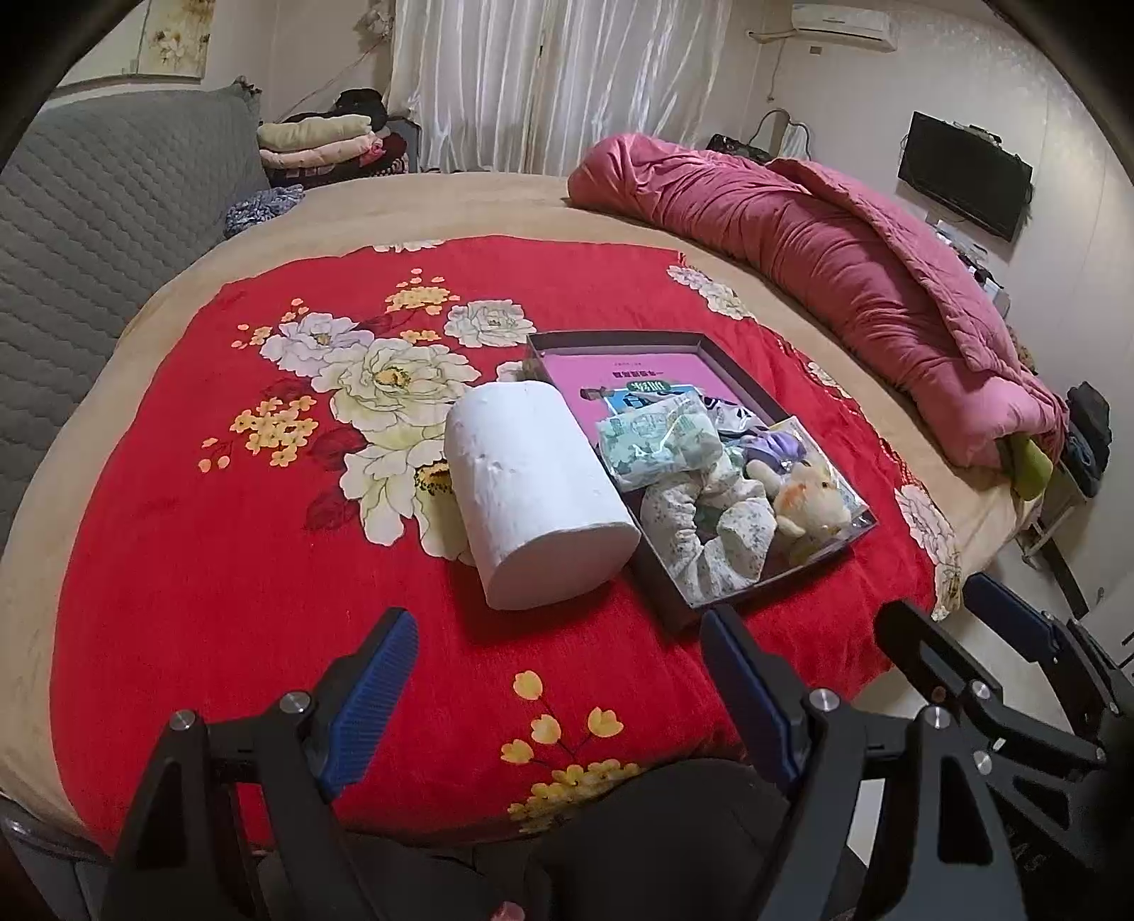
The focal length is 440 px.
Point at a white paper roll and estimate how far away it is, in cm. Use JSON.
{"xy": [549, 526], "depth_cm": 21.2}
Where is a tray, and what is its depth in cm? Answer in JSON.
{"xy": [592, 365], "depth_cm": 43.5}
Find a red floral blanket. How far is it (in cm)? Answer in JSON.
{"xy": [273, 496], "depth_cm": 28.0}
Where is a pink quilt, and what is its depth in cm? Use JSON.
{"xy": [833, 241], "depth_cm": 62.3}
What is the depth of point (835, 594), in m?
0.284
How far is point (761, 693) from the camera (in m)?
0.074
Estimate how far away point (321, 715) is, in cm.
6.8
